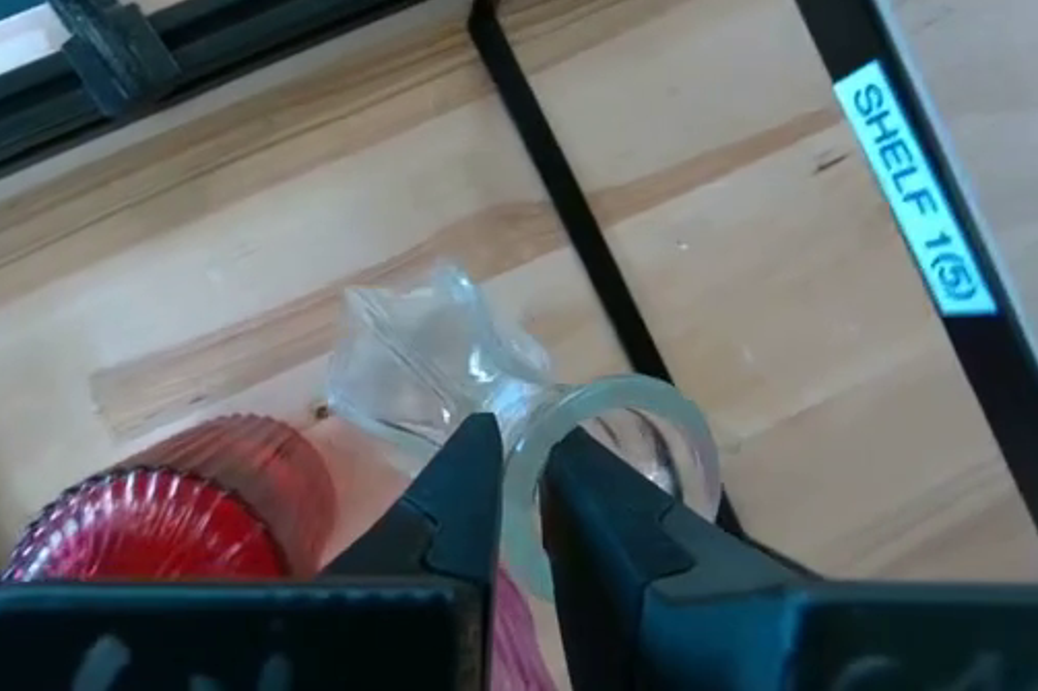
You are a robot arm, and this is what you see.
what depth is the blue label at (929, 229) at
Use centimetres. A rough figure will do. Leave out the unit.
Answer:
9
